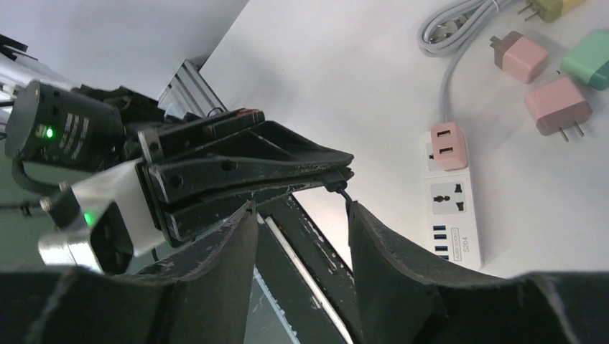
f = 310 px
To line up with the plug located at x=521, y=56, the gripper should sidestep right.
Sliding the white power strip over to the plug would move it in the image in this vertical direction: up.
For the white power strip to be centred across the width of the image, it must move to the left.
